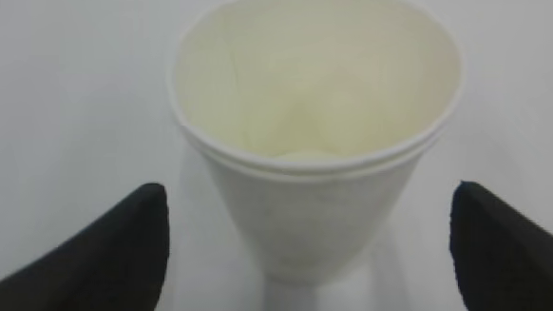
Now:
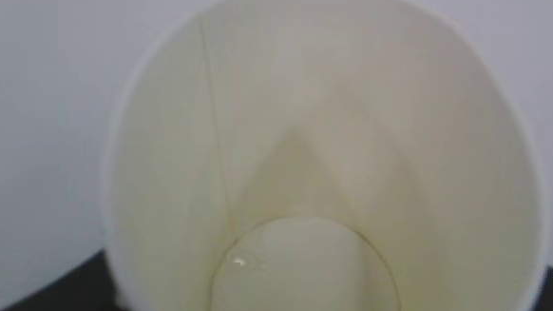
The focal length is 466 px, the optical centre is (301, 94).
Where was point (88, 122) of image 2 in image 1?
[164, 83]
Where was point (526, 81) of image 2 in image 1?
[513, 49]
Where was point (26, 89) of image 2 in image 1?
[111, 60]
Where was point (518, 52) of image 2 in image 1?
[507, 26]
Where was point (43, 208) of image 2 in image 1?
[139, 144]
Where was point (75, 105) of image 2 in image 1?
[152, 71]
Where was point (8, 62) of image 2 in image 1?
[93, 39]
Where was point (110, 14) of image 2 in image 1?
[169, 0]
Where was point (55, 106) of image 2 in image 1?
[136, 71]
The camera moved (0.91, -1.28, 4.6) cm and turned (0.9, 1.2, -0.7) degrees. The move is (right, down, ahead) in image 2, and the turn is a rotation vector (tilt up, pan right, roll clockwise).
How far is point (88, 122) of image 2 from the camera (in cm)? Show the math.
In image 1: (164, 83)
Lens distortion: small
With the camera's turn undone = (164, 83) rotated by (-0.9, -1.2, 0.7) degrees = (153, 89)
Disparity in x = 153 - 88 = 65 px
Pixels from centre = 153 - 301 = -148 px
Depth = (focal length * move right - pixels from centre * move ahead) / disparity = (466 * 0.91 - (-148) * 4.6) / 65 = (424.06 - (-680.8)) / 65 = 1104.86 / 65 = 17.0 cm
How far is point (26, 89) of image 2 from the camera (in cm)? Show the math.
In image 1: (111, 60)
Lens distortion: small
With the camera's turn undone = (111, 60) rotated by (-0.9, -1.2, 0.7) degrees = (100, 65)
Disparity in x = 100 - 26 = 74 px
Pixels from centre = 100 - 301 = -201 px
Depth = (focal length * move right - pixels from centre * move ahead) / disparity = (466 * 0.91 - (-201) * 4.6) / 74 = (424.06 - (-924.6)) / 74 = 1348.66 / 74 = 18.2 cm
